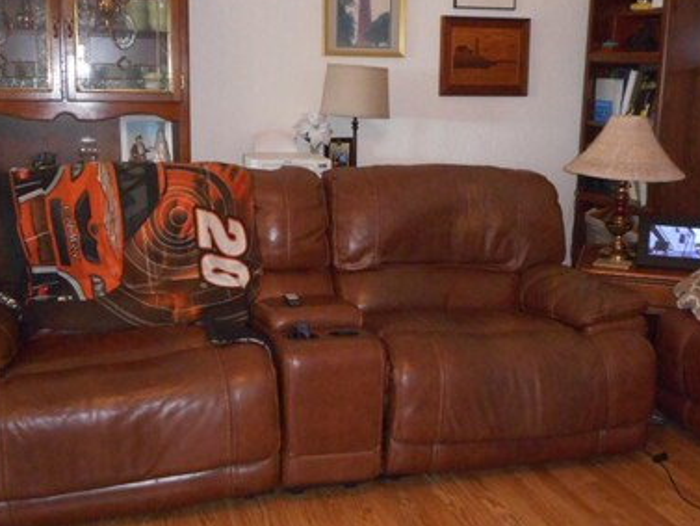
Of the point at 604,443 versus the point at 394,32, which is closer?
the point at 604,443

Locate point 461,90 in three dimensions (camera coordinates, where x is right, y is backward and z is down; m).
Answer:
(0.58, -4.38, -0.90)

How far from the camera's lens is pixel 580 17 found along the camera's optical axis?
14.8ft

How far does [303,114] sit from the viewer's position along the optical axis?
165 inches

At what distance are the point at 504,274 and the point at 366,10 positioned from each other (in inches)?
67.0

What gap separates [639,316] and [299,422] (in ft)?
3.93

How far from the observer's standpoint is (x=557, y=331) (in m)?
2.79

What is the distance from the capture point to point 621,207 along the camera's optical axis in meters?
3.28

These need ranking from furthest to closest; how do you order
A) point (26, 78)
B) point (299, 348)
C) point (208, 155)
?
point (208, 155) → point (26, 78) → point (299, 348)

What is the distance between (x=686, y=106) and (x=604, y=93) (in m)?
0.56

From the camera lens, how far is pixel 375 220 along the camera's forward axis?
10.1ft

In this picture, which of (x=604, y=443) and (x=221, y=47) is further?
(x=221, y=47)

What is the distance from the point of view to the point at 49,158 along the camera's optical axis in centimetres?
382

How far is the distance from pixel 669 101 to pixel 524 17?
40.1 inches

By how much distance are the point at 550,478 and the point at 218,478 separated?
1056mm

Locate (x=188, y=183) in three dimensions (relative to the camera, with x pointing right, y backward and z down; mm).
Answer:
(-544, -2913, -271)

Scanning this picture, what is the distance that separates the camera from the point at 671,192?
3.86 metres

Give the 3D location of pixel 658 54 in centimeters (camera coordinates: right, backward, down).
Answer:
(140, -377, -94)

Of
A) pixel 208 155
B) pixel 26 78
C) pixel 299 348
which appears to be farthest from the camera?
pixel 208 155

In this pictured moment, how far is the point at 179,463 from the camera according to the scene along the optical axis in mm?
2424

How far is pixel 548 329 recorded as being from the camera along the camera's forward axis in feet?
9.19

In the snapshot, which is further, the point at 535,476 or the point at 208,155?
the point at 208,155

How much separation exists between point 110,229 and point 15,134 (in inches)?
54.6
